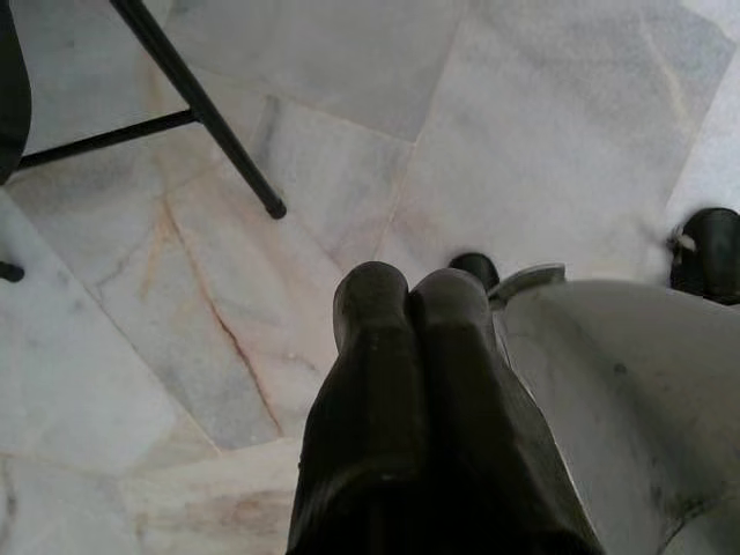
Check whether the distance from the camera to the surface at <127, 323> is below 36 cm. no
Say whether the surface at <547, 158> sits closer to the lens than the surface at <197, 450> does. yes
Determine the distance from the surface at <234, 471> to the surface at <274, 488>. 6.7 cm
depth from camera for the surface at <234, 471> 70.9 cm
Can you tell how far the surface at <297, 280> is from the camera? 65.0 cm
